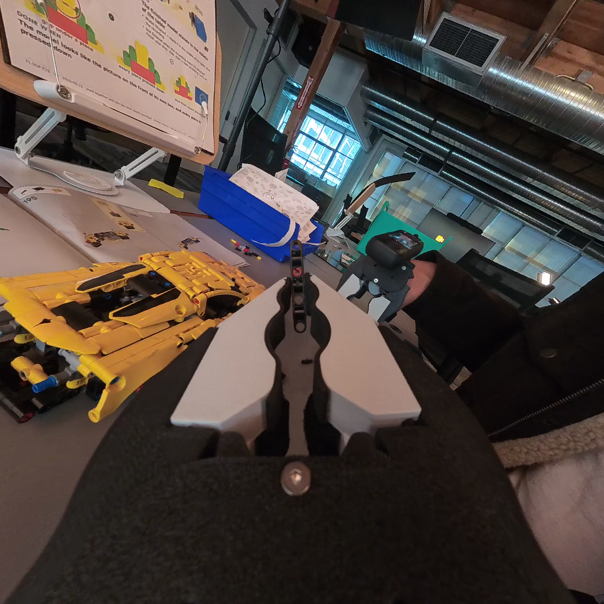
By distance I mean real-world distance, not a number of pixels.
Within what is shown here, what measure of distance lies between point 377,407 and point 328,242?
122.6 centimetres

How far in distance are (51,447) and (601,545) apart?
0.372m

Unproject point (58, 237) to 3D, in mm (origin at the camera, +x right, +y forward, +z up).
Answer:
(-254, 264, 67)

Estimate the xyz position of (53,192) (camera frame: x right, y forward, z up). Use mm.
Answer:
(-304, 310, 134)

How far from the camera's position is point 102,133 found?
2.968 meters

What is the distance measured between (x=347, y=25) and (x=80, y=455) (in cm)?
533.0

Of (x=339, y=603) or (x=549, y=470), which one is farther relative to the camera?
(x=549, y=470)

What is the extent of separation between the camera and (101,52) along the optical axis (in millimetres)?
312

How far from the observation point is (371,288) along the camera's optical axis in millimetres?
396

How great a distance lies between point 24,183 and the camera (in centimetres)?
33.7

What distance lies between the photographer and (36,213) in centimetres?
28.2

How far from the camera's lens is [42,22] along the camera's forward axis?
0.264 meters

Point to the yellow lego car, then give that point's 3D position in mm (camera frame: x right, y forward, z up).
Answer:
[124, 313], at (-119, 170, -8)

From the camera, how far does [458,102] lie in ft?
14.292

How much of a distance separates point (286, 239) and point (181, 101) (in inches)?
11.28

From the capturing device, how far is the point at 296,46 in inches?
189.11

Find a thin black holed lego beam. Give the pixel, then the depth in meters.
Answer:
[297, 287], 0.137 meters

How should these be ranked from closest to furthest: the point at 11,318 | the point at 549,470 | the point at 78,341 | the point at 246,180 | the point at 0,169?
the point at 78,341
the point at 11,318
the point at 549,470
the point at 0,169
the point at 246,180

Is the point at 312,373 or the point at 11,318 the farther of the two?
the point at 312,373
